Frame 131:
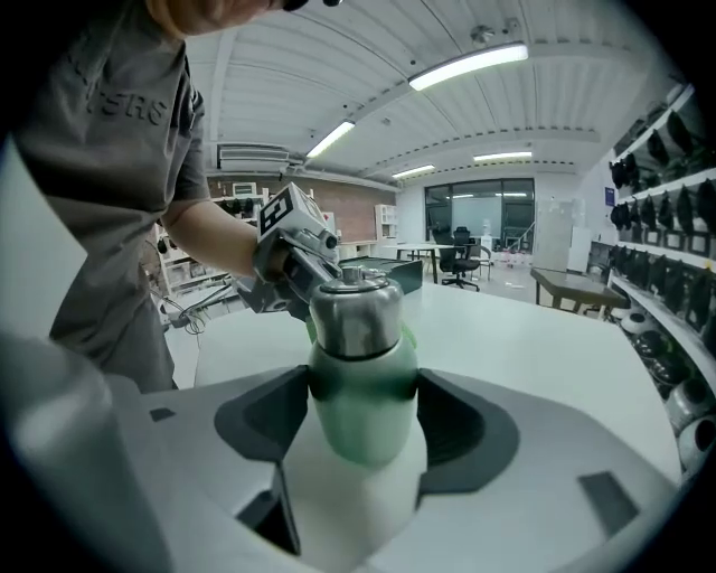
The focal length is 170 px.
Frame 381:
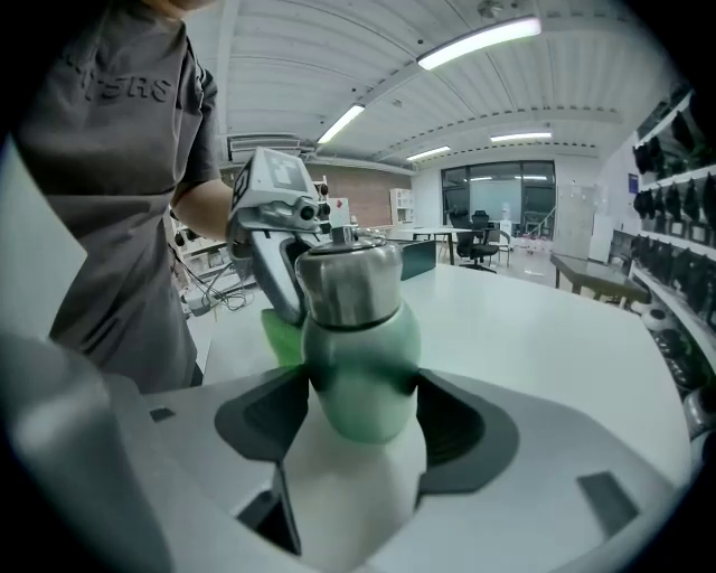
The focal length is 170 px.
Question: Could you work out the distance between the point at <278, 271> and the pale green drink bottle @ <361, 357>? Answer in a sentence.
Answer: The actual distance between the point at <278, 271> and the pale green drink bottle @ <361, 357> is close to 0.12 m.

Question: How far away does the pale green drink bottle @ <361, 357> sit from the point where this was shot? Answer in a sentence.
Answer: The distance between the lens and the pale green drink bottle @ <361, 357> is 0.07 m.

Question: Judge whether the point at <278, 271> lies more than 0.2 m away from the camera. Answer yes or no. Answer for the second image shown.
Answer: No.

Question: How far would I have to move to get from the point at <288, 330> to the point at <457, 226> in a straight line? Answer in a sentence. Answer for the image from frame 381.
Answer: The point at <288, 330> and the point at <457, 226> sit about 2.78 m from each other.

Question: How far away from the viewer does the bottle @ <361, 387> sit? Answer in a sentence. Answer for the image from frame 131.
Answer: The distance from the camera to the bottle @ <361, 387> is 0.07 m.

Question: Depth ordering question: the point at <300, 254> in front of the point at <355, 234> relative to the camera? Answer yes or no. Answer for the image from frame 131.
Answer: Yes.

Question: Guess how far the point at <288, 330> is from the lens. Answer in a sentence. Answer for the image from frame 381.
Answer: Seen from the camera, the point at <288, 330> lies at a depth of 0.14 m.

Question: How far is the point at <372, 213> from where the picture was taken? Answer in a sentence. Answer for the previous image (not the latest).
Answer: From where the picture was taken, the point at <372, 213> is about 5.39 m away.

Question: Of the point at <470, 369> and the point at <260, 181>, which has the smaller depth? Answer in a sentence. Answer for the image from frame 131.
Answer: When the point at <470, 369> and the point at <260, 181> are compared by distance to the camera, the closer is the point at <470, 369>.

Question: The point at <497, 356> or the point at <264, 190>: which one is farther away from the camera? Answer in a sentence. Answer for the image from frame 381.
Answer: Out of the point at <497, 356> and the point at <264, 190>, the one further from the camera is the point at <497, 356>.

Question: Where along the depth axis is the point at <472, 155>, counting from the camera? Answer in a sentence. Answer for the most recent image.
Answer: The z-distance from the camera to the point at <472, 155> is 3.74 m.

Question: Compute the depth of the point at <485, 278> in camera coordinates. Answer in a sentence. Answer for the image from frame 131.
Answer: The z-distance from the camera to the point at <485, 278> is 3.03 m.

